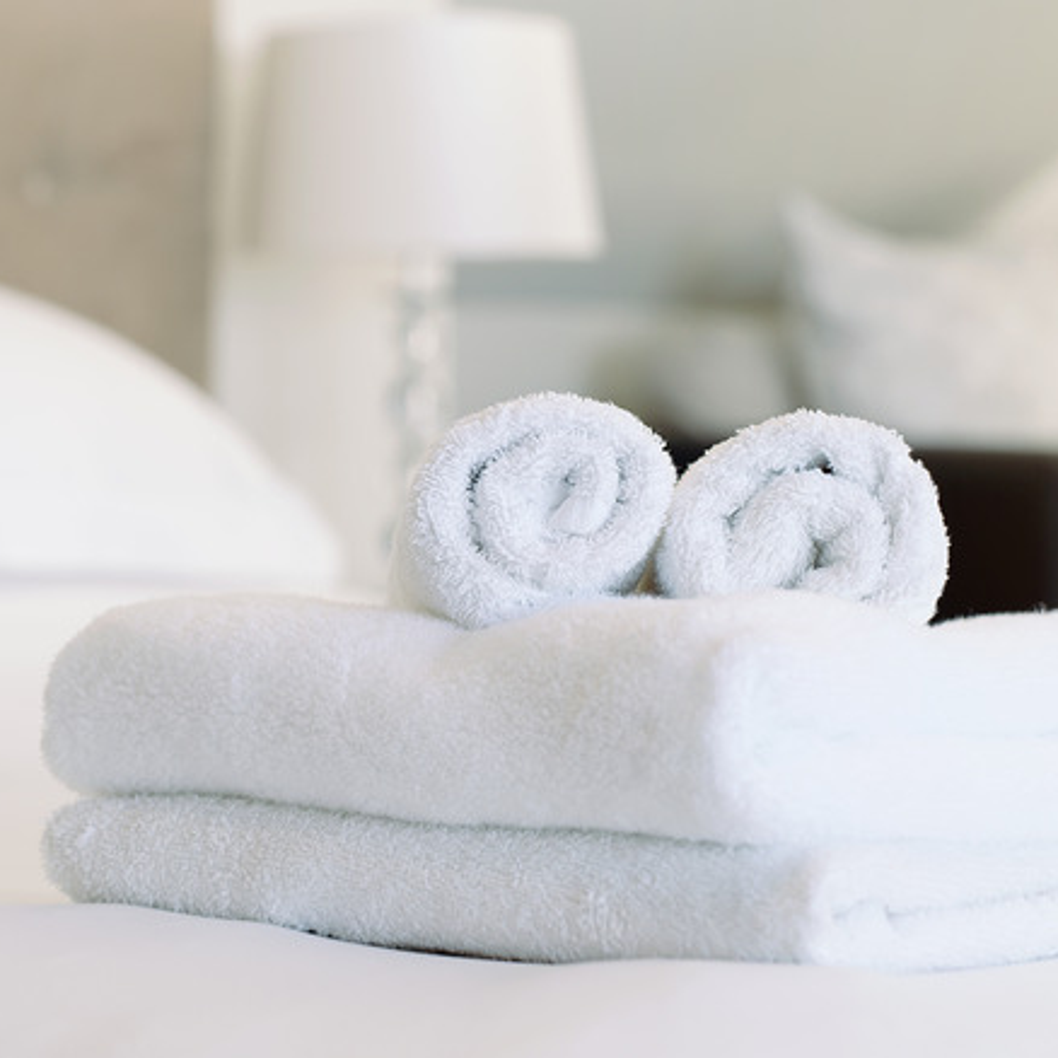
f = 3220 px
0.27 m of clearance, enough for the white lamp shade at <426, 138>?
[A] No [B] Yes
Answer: [A] No
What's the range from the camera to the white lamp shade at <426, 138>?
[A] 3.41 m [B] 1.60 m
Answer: [A] 3.41 m
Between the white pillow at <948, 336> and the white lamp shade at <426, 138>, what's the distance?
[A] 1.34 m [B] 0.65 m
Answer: [B] 0.65 m
